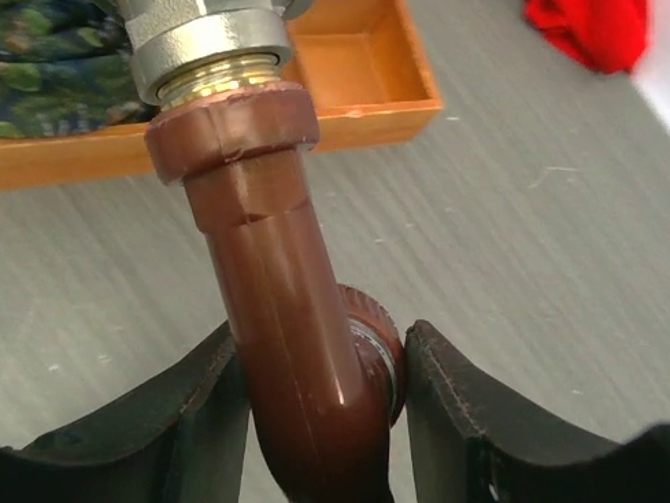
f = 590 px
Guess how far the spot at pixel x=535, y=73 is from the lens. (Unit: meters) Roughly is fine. 0.49
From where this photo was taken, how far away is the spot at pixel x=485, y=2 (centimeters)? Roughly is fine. 50
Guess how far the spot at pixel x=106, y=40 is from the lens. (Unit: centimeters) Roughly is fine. 28
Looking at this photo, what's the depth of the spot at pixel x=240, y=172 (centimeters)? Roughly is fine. 9
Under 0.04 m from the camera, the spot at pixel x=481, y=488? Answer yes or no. no
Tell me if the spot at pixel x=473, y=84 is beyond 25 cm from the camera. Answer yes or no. yes
